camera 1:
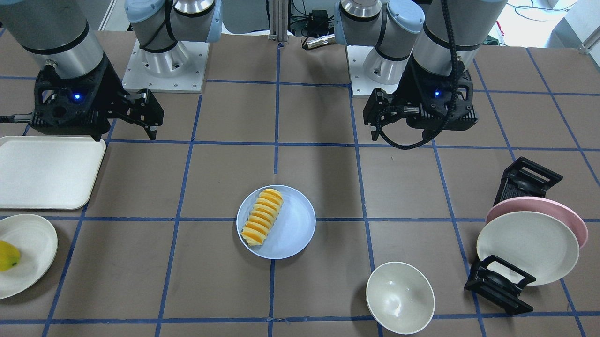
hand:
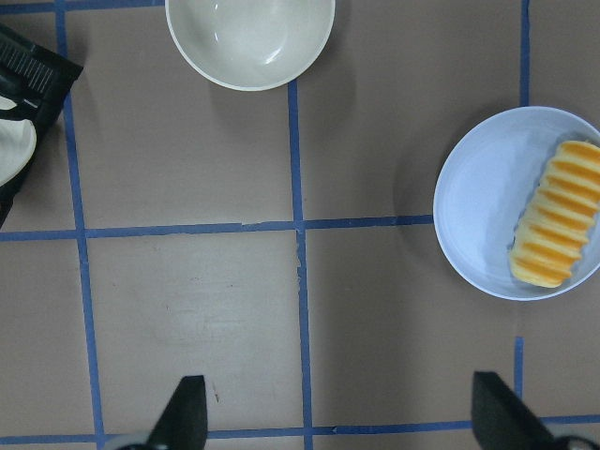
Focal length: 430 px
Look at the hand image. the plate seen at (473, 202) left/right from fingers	Right: 0.169 meters
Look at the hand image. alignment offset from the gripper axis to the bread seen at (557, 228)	Right: 0.239 meters, up: 0.025 meters
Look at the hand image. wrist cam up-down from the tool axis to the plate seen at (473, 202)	Up: 0.049 meters
